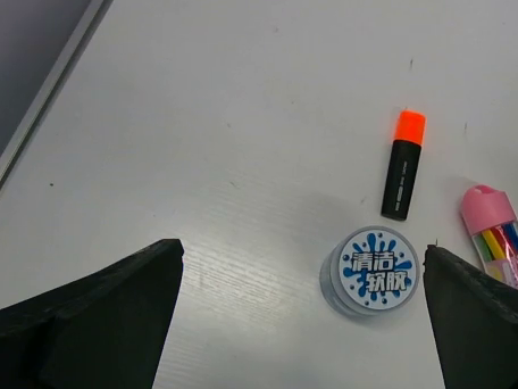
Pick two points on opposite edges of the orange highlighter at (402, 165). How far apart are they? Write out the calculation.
Actual span ~ 10.6 cm
Edges: (393, 219), (413, 111)
Span in the image = sqrt((413 - 393)**2 + (219 - 111)**2) = 110 px
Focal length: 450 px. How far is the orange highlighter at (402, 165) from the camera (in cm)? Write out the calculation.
Distance from the camera = focal length * actual span / span in the image = 450 * 10.6 / 110 = 43.4 cm
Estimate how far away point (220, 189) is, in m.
0.392
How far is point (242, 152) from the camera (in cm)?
40.4
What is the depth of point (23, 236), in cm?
35.8
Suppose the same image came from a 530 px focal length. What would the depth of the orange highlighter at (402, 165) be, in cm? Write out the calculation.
Distance from the camera = focal length * actual span / span in the image = 530 * 10.6 / 110 = 51.1 cm
